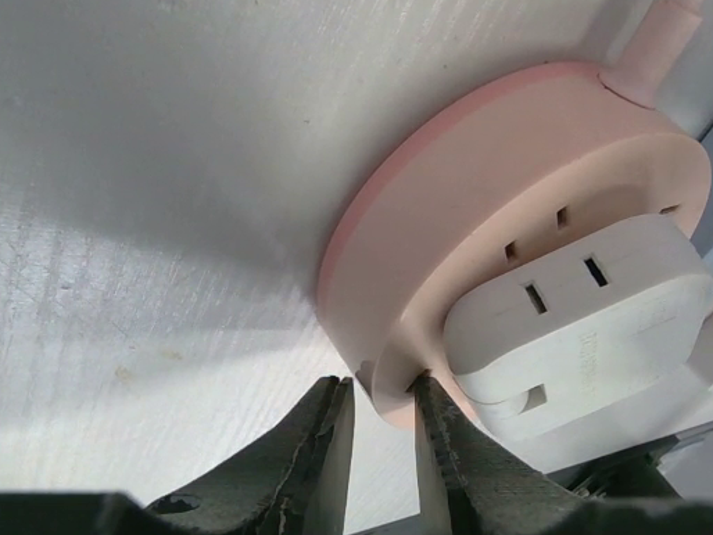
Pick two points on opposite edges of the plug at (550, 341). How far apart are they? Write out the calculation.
Actual span ≈ 5.7 cm
Edges: (459, 384), (706, 270)
Span in pixels = sqrt((706 - 459)^2 + (384 - 270)^2) = 272 px
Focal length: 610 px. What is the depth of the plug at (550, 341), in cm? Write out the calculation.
Depth = focal length * actual span / span in pixels = 610 * 5.7 / 272 = 12.8 cm
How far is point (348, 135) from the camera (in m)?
0.121
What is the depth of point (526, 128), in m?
0.122
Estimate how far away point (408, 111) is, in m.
0.124
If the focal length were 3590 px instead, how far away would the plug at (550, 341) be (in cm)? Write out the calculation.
Depth = focal length * actual span / span in pixels = 3590 * 5.7 / 272 = 75.2 cm
